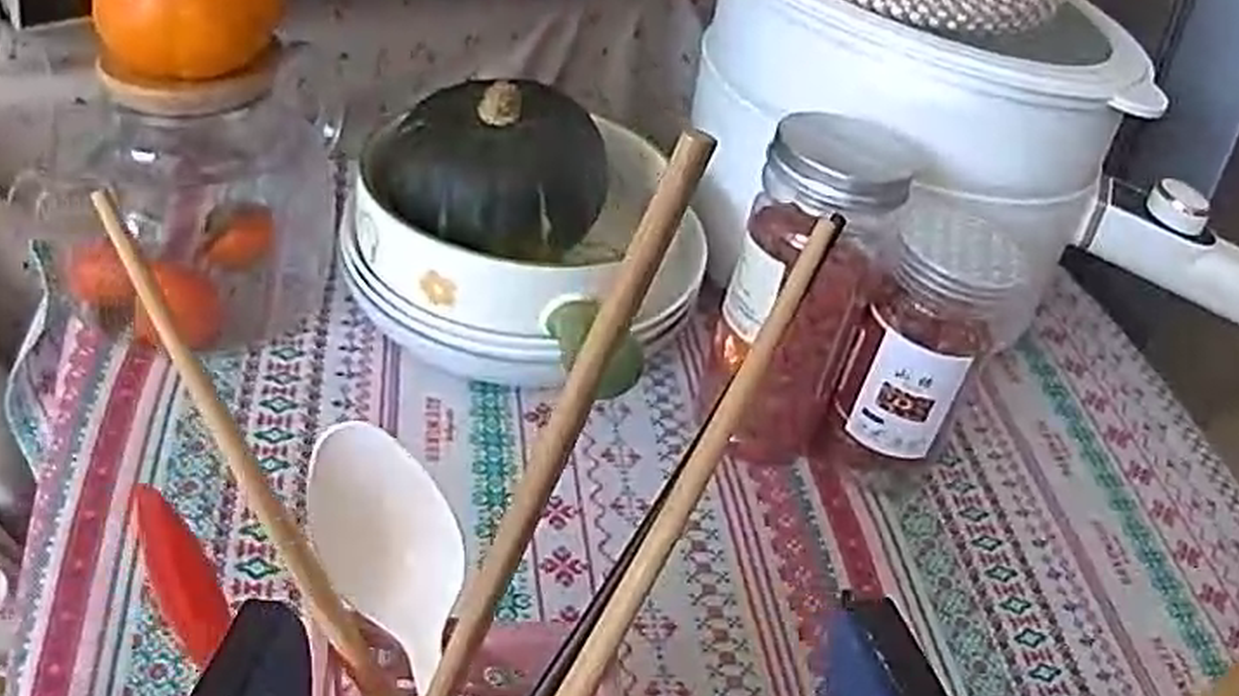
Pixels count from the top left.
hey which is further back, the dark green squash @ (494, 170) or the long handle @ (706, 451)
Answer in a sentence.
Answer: The dark green squash lies farther out.
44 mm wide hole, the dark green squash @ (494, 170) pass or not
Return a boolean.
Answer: False
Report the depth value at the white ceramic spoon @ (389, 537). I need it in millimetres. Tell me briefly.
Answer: 248 mm or so.
